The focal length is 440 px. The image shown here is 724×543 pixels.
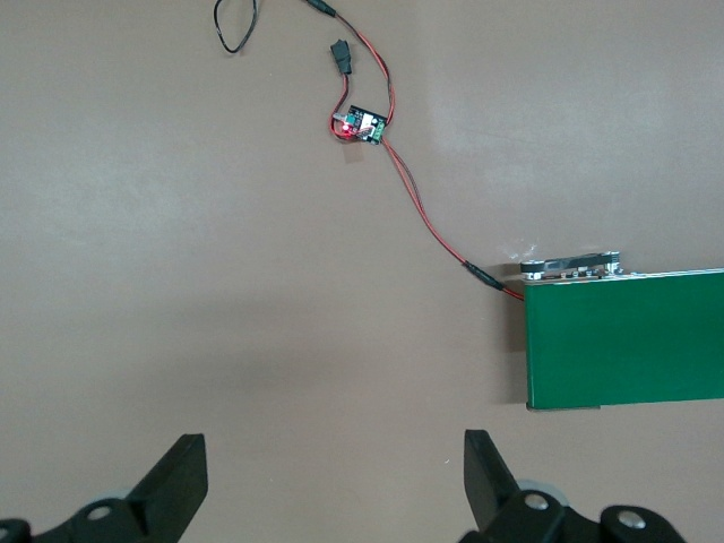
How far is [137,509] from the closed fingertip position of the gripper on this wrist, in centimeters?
7.2

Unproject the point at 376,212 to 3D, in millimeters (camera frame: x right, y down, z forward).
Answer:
(14, -83, 564)

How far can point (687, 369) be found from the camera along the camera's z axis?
0.494m

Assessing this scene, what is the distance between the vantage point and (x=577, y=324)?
0.499 metres

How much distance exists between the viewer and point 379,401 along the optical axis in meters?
0.598

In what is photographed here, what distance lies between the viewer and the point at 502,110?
21.17 inches

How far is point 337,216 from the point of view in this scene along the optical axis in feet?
1.863

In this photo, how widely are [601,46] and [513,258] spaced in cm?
27.2

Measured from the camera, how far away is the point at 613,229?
548 mm

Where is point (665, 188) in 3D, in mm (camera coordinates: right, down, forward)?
(372, -109, 538)

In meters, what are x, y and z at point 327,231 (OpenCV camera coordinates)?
(-0.049, -0.059, 0.571)

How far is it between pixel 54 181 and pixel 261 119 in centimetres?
29.6

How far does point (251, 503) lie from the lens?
63.0 cm

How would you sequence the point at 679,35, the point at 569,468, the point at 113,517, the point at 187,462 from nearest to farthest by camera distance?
1. the point at 113,517
2. the point at 187,462
3. the point at 679,35
4. the point at 569,468

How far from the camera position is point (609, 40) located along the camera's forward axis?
1.705ft

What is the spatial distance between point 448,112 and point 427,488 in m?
0.505

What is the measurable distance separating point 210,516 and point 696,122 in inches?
32.79

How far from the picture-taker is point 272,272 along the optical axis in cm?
58.3

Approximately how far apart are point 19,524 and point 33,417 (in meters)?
0.687

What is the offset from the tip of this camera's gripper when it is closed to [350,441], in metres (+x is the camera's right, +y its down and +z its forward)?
(-0.011, 0.168, 0.444)

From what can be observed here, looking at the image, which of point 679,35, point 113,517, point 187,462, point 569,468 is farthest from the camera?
point 569,468

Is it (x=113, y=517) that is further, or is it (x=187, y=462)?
(x=187, y=462)

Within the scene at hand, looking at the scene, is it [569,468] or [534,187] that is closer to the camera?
[534,187]

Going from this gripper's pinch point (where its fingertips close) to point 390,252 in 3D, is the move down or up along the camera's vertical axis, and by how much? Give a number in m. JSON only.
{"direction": "up", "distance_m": 0.093}

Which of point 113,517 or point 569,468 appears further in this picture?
point 569,468

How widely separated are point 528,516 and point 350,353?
0.498 metres

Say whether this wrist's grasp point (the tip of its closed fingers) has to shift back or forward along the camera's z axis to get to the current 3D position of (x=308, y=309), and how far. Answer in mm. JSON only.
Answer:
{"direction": "forward", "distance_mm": 422}
